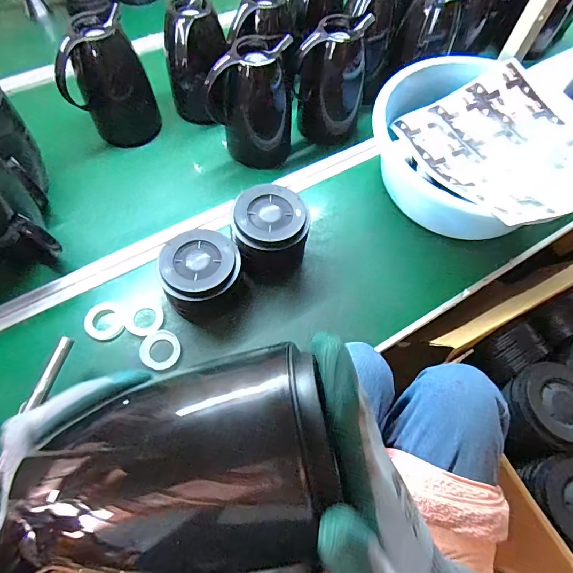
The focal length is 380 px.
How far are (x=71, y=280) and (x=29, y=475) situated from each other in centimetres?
45.6

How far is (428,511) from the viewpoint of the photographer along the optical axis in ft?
1.236

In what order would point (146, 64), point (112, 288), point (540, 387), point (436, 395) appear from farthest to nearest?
point (146, 64) > point (112, 288) > point (540, 387) > point (436, 395)

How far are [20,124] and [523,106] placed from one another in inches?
34.03

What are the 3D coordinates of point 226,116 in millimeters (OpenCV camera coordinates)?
(-109, -310, 690)

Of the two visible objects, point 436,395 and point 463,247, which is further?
point 463,247

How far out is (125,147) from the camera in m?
0.770

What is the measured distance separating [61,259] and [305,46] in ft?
1.836

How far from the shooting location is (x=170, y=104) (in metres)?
0.812

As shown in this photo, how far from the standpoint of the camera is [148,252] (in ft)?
2.218

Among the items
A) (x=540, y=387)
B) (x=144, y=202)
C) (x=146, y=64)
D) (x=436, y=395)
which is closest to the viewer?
(x=436, y=395)

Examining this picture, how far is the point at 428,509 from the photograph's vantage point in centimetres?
37.7

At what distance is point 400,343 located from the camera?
630 millimetres

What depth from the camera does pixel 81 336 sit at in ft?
1.878

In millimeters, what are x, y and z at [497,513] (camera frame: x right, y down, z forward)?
(212, 229, 380)

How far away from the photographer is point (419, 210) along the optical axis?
0.664 meters

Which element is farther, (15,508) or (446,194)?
(446,194)

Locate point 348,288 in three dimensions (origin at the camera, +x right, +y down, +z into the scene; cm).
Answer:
(10.5, 0.3, 64.6)

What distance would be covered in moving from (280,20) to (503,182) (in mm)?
507

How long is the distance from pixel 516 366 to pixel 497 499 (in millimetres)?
245

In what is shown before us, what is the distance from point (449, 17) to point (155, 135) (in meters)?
0.638

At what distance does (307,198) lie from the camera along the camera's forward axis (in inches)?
28.82

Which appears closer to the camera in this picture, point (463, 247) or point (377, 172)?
point (463, 247)
